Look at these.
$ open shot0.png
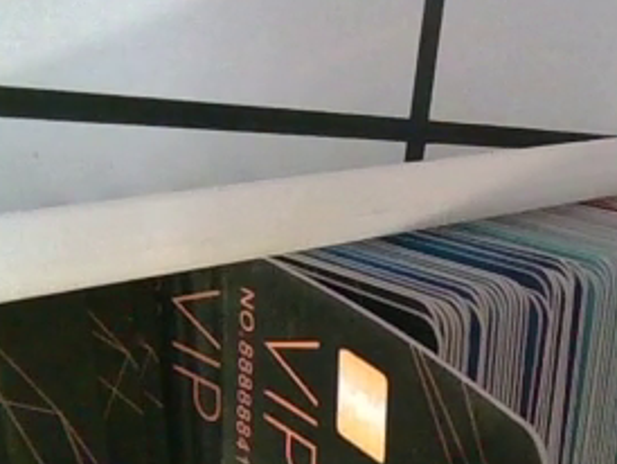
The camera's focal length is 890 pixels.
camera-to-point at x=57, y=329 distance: 11.7 centimeters.
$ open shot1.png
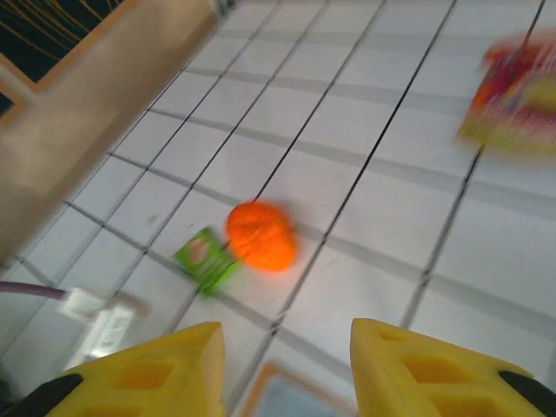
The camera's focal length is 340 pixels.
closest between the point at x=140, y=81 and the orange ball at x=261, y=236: The orange ball at x=261, y=236.
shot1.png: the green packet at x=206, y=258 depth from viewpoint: 36.0 centimeters.
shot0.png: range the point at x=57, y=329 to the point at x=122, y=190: 2.4 centimeters.
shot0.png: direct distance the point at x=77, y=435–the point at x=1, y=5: 5.4 centimeters.
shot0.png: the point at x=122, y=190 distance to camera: 13.1 centimeters.
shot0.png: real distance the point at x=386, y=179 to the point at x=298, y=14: 4.2 centimeters.
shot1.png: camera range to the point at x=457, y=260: 29.0 centimeters.
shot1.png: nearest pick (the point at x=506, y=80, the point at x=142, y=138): The point at x=506, y=80.
